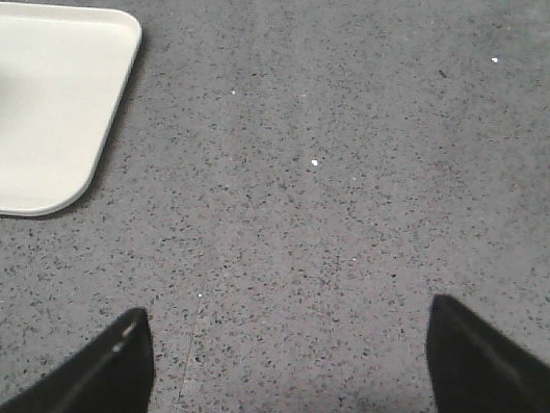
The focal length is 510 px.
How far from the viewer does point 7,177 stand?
367mm

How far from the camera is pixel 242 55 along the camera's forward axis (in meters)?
0.45

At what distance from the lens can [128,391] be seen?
0.10m

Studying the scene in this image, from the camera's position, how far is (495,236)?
1.134 ft

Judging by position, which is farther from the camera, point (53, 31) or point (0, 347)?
point (53, 31)

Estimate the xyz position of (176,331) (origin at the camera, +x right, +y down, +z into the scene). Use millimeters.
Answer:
(-58, 74, 305)

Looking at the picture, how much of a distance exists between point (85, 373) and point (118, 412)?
0.01 metres

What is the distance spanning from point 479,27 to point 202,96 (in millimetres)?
271

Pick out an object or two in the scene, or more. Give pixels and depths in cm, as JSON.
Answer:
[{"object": "plate", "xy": [30, 107], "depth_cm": 40.8}]

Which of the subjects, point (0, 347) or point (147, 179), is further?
point (147, 179)

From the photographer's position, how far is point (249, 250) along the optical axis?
1.106ft

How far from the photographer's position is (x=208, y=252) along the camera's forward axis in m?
0.34

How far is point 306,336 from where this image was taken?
0.30 metres

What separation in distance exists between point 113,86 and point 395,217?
0.25 meters

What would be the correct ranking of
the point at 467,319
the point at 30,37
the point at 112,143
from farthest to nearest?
the point at 30,37 > the point at 112,143 > the point at 467,319

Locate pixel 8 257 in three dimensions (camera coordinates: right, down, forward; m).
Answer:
(-0.169, 0.032, 0.333)

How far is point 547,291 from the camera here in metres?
0.32

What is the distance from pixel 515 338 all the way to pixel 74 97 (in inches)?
14.26
